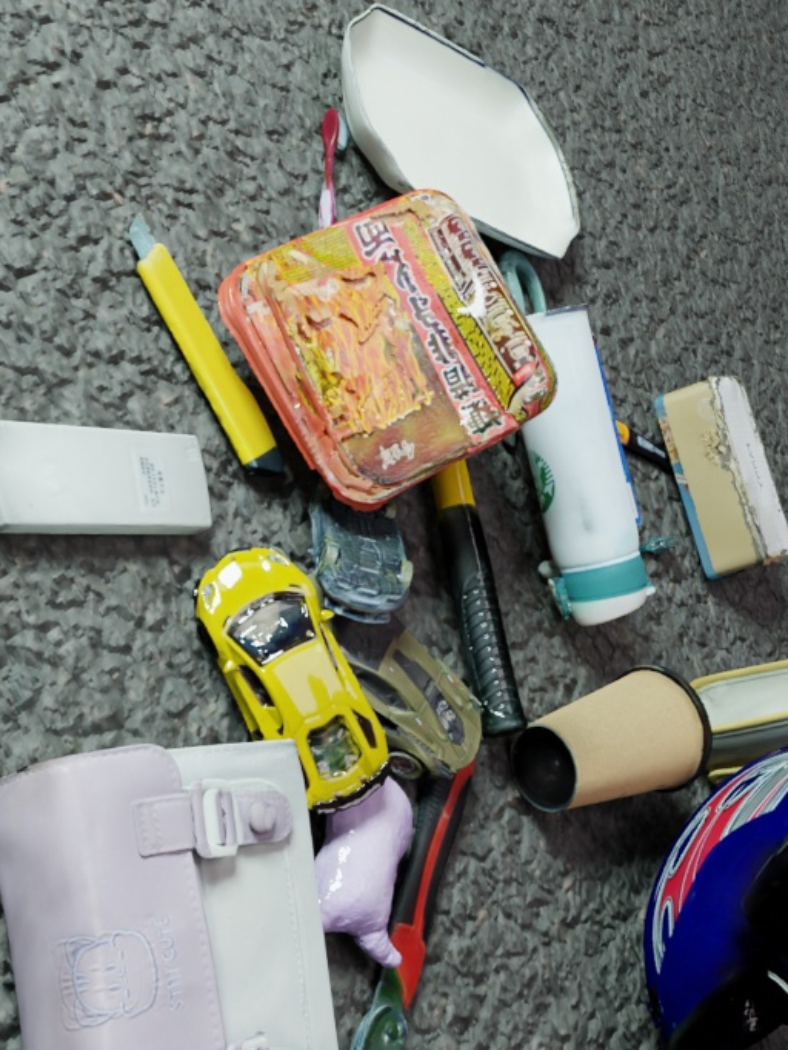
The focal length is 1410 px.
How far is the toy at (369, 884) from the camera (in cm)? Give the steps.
Edge pixels: (392, 778), (376, 963)
Actual size across the view ≈ 10.5 cm
Size in the image = √((392 - 376)² + (963 - 778)²) = 186 px
Depth = focal length · actual size / size in the image = 1410 · 10.5 / 186 = 79.6 cm
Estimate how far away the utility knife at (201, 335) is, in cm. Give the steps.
Edge pixels: (132, 220), (271, 473)
Actual size across the view ≈ 16.9 cm
Size in the image = √((271 - 132)² + (473 - 220)²) = 289 px
Depth = focal length · actual size / size in the image = 1410 · 16.9 / 289 = 82.5 cm
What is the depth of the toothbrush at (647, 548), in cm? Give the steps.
Edge pixels: (538, 573), (677, 541)
Actual size across the view ≈ 11.1 cm
Size in the image = √((677 - 538)² + (573 - 541)²) = 143 px
Depth = focal length · actual size / size in the image = 1410 · 11.1 / 143 = 109.4 cm
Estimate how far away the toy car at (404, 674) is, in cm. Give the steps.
Edge pixels: (337, 593), (418, 777)
Actual size across the view ≈ 12.2 cm
Size in the image = √((418 - 337)² + (777 - 593)²) = 201 px
Depth = focal length · actual size / size in the image = 1410 · 12.2 / 201 = 85.6 cm
